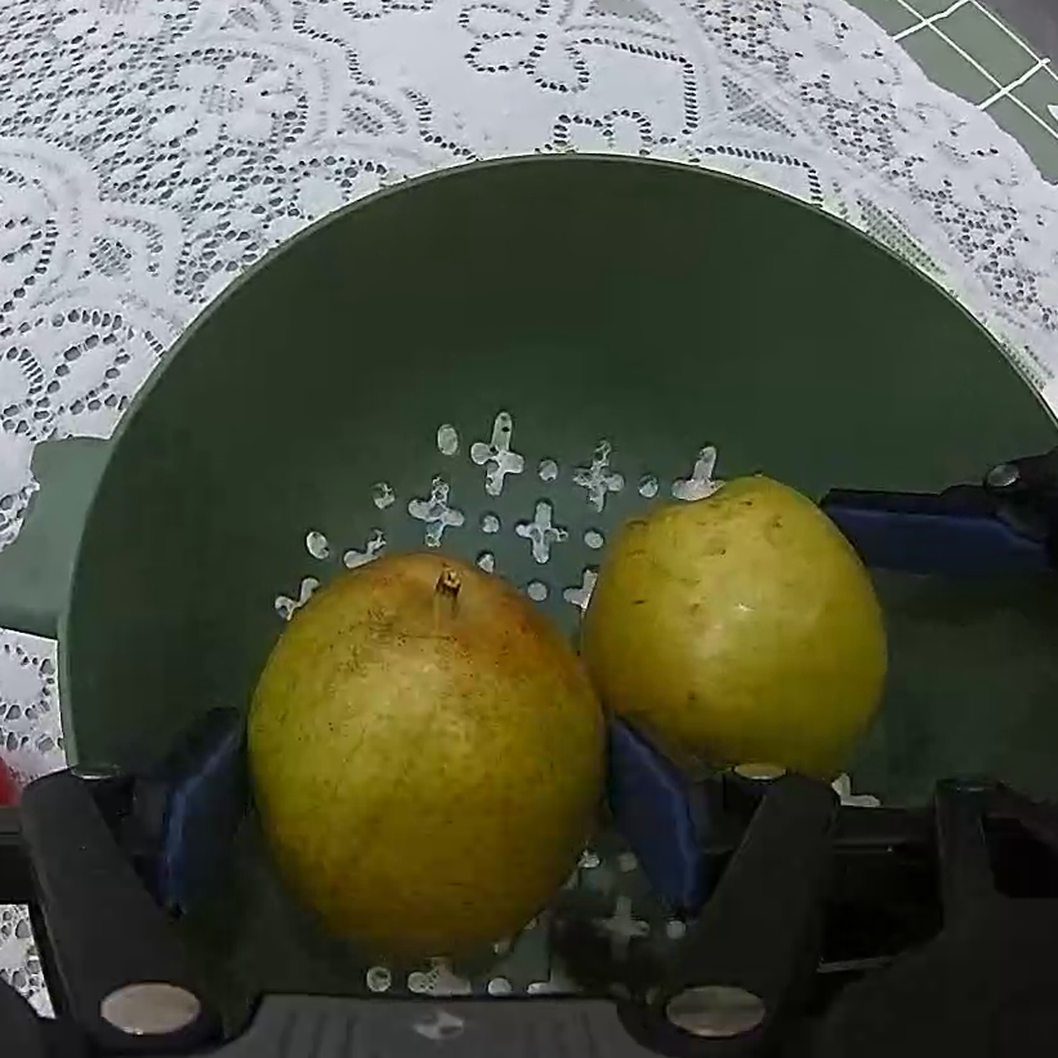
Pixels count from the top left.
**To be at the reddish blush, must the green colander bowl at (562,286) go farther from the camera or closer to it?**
Closer.

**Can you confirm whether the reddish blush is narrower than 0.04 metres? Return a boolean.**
False

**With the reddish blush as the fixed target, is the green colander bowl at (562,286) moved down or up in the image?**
Down.

